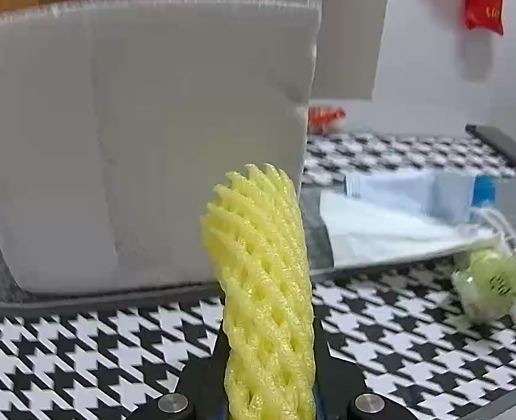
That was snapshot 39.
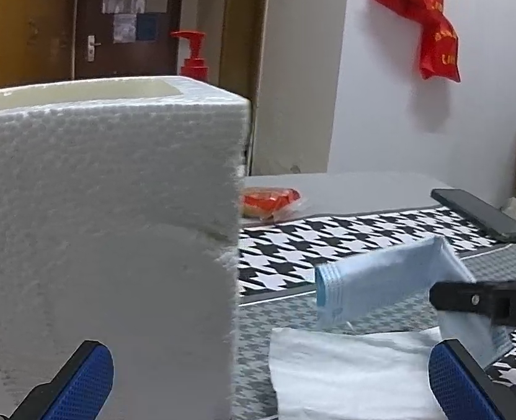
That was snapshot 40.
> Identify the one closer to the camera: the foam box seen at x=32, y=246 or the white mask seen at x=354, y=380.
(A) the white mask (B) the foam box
B
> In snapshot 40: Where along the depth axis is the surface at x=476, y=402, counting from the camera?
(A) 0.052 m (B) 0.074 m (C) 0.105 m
B
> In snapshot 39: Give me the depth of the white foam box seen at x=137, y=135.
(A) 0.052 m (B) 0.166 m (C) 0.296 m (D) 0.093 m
B
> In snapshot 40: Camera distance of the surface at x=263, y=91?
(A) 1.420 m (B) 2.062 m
B
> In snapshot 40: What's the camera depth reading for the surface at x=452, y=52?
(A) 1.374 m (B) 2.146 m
A
